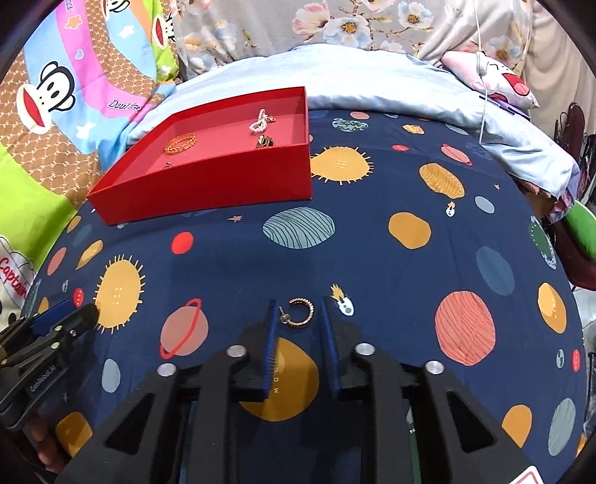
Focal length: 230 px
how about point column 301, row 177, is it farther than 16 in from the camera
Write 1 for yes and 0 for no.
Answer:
0
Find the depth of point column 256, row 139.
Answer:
0.280 m
